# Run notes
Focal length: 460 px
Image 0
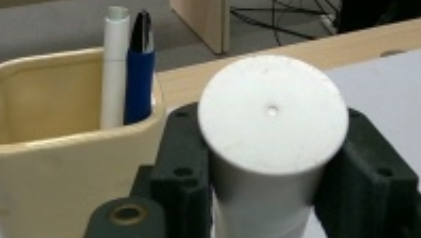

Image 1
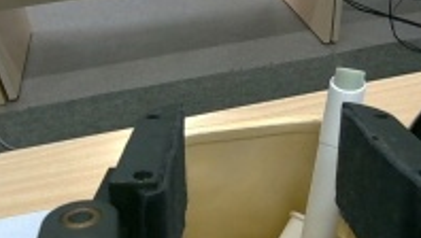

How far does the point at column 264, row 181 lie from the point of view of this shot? 19.7 cm
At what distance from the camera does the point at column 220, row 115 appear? 41.9 cm
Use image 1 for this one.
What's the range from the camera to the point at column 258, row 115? 40.3 cm
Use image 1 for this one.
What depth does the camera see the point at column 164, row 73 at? 172.9 cm
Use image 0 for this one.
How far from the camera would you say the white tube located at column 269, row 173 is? 8.3 cm
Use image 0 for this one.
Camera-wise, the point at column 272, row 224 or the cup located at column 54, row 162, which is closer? The point at column 272, row 224
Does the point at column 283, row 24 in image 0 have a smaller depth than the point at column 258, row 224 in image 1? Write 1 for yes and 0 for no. 0
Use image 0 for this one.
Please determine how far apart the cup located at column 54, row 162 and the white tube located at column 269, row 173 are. 13.0 cm
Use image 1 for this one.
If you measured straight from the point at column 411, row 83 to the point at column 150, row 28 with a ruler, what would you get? 170.2 cm
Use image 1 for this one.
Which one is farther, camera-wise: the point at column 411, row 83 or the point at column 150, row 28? The point at column 150, row 28
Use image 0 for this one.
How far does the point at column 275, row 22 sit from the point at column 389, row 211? 205.2 cm
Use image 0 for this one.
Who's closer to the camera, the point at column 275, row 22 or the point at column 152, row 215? The point at column 152, row 215
